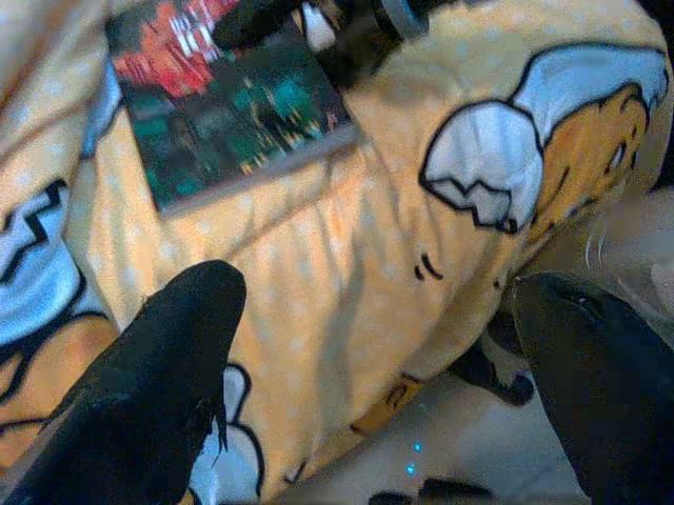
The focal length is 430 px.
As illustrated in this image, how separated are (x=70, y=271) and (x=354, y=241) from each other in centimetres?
17.9

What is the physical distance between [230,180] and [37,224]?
11.6 centimetres

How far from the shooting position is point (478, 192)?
0.326 meters

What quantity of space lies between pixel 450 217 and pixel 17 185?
287mm

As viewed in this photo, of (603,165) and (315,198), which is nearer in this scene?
(315,198)

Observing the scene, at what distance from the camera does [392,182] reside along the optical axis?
1.017ft

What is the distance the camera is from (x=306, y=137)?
292mm

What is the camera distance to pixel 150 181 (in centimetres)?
29.0

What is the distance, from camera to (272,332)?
11.73 inches

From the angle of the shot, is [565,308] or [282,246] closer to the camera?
[565,308]

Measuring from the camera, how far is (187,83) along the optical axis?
0.319 meters

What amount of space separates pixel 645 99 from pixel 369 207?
0.905ft

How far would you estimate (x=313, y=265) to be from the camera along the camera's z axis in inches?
11.65

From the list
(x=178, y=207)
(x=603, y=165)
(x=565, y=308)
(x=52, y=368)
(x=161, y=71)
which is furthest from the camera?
(x=603, y=165)

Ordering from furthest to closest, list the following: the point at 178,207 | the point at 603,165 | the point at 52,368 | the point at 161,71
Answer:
the point at 603,165 → the point at 161,71 → the point at 178,207 → the point at 52,368

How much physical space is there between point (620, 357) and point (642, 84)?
40.0cm

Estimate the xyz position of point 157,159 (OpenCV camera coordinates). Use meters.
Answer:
(-0.128, -0.065, 0.298)

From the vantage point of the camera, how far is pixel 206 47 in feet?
1.080

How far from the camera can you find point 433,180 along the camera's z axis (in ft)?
1.039

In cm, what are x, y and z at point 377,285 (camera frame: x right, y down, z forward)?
(2.7, 2.5, 32.2)

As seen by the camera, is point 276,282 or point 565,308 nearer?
point 565,308

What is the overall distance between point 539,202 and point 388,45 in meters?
0.195

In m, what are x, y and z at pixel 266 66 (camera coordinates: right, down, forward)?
(-0.055, -0.137, 0.316)
